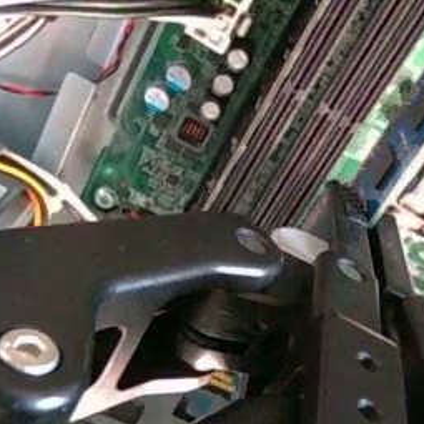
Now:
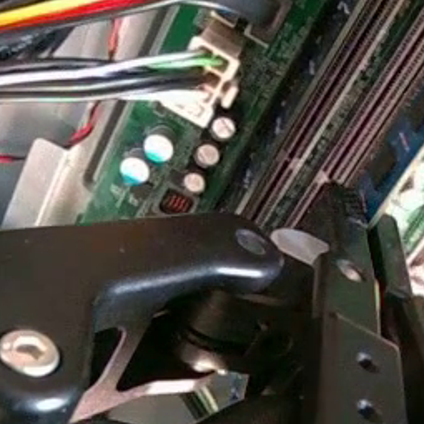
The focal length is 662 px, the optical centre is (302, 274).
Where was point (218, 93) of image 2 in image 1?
[235, 24]
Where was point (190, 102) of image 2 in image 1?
[210, 29]
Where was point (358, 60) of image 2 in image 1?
[356, 1]
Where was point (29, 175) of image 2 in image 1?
[60, 107]
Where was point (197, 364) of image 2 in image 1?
moved
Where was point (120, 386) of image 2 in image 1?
on the gripper
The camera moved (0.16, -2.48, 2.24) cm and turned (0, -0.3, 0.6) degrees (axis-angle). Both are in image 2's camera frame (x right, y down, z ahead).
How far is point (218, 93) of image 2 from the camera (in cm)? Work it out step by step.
In image 1: (235, 24)
Lens distortion: small
Corrected for the turn = (235, 24) rotated by (0, 0.3, -0.6) degrees = (236, 25)
Disparity in y = 25 - 93 = -68 px
Pixels from centre = 25 - 274 = -249 px
Depth = (focal length × move down - pixels from centre × move ahead) / disparity = (662 × (-2.48) - (-249) × 2.24) / (-68) = (-1641.76 - (-557.76)) / (-68) = -1084 / (-68) = 15.9 cm
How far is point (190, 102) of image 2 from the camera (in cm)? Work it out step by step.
In image 1: (210, 29)
Lens distortion: small
Corrected for the turn = (210, 29) rotated by (0, 0.3, -0.6) degrees = (211, 30)
Disparity in y = 30 - 102 = -72 px
Pixels from centre = 30 - 274 = -244 px
Depth = (focal length × move down - pixels from centre × move ahead) / disparity = (662 × (-2.48) - (-244) × 2.24) / (-72) = (-1641.76 - (-546.56)) / (-72) = -1095.2 / (-72) = 15.2 cm
